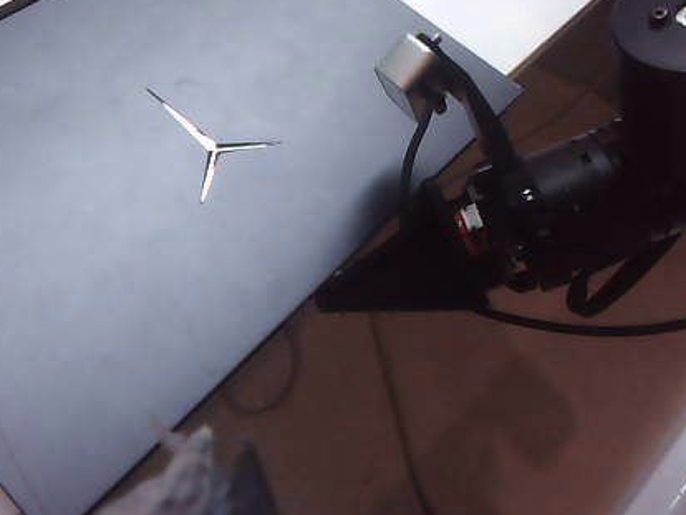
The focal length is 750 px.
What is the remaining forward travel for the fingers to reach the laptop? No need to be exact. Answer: 268 millimeters.
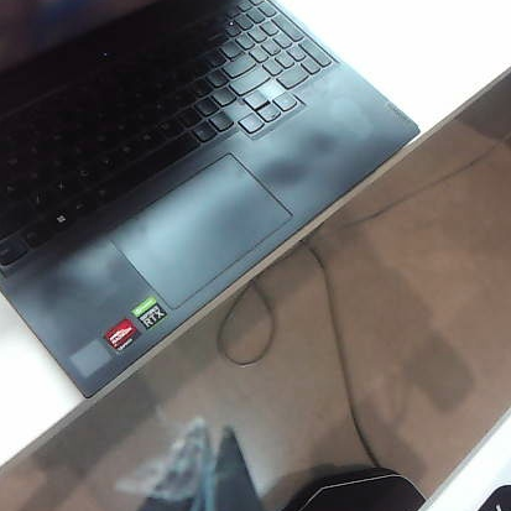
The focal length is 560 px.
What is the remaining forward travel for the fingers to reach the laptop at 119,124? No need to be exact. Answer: 362 millimeters.
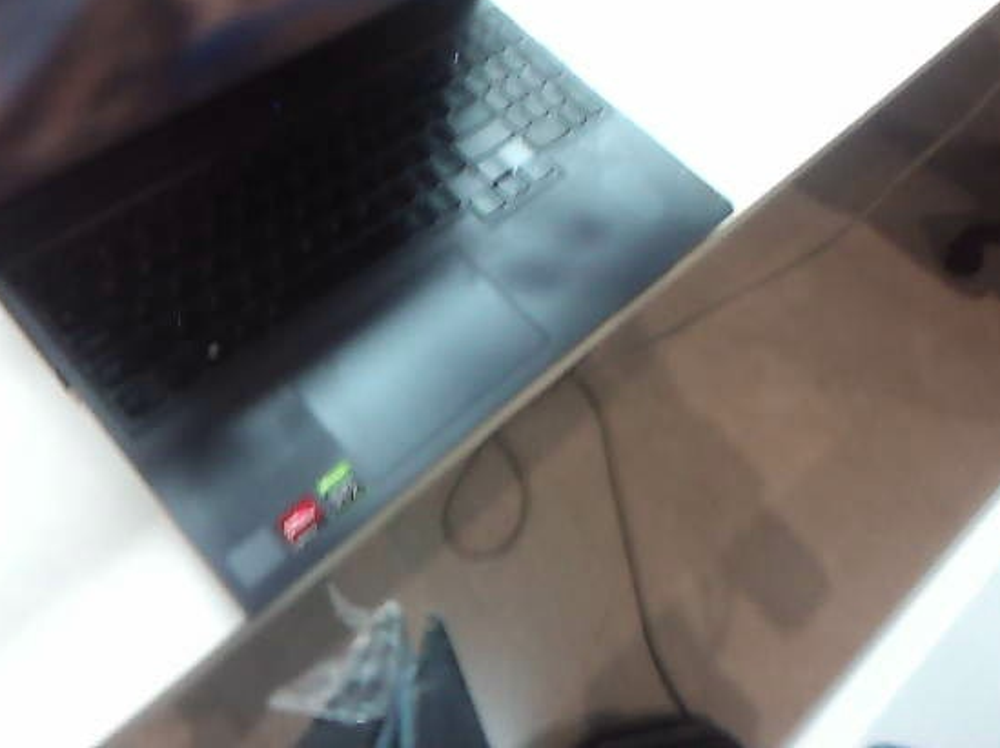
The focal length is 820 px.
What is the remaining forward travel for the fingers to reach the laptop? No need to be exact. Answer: 361 millimeters.
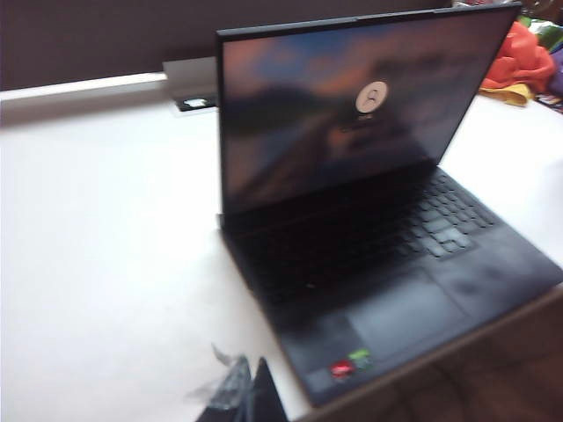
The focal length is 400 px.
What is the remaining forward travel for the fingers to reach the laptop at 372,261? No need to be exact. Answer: 321 millimeters.
